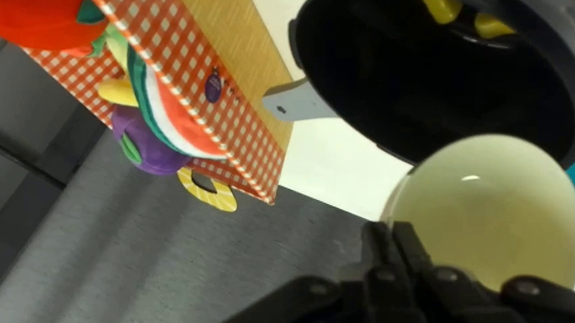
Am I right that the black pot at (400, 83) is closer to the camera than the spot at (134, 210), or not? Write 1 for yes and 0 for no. 1
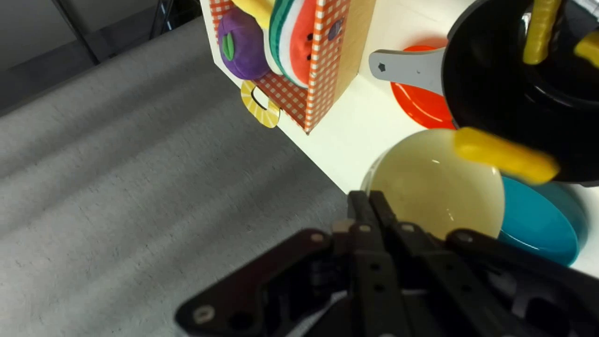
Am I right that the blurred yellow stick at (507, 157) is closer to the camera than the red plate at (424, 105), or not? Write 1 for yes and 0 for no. 1
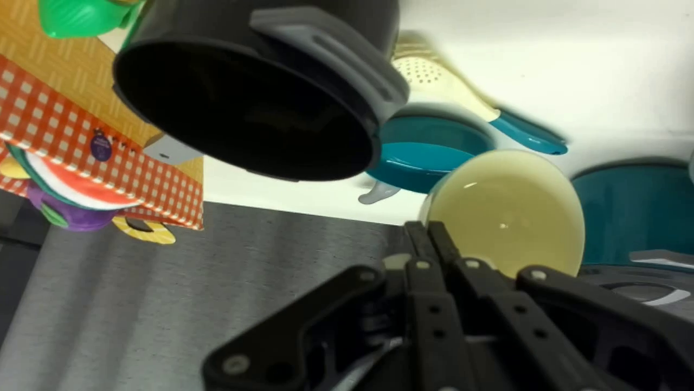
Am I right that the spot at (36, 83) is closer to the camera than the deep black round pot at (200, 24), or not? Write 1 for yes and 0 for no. 0
